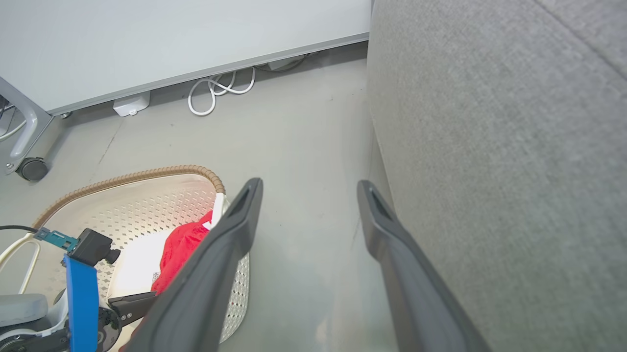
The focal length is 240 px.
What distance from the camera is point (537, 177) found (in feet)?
0.295

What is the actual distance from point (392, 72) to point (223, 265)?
23.0cm

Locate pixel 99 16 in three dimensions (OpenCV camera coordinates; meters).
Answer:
(-0.442, -0.328, 0.470)

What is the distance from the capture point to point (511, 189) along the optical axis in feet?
0.326

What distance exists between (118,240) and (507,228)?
529mm

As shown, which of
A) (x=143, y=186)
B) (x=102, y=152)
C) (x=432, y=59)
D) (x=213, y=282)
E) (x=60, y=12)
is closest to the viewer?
(x=213, y=282)

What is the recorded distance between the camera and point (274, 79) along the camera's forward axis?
2.180 feet

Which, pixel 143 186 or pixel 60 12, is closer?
pixel 143 186

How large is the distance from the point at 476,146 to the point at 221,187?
263mm

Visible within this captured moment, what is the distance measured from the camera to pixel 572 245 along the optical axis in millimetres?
76

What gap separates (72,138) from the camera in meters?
0.669

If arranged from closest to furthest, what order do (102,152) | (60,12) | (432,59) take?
(432,59) → (60,12) → (102,152)

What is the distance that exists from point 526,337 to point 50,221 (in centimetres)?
51.0

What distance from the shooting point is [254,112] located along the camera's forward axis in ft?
1.973

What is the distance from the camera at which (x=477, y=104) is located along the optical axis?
120mm

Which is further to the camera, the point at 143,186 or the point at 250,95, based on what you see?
the point at 250,95

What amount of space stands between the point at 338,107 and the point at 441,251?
45.5 cm

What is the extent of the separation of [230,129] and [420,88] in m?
0.493

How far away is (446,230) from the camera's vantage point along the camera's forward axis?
14.9 centimetres

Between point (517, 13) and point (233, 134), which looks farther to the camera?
point (233, 134)

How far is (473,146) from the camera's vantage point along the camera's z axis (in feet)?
0.399

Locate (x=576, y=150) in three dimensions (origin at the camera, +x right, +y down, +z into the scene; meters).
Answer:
(0.093, -0.008, 0.079)

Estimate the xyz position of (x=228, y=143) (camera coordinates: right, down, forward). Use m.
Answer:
(-0.194, -0.072, 0.557)
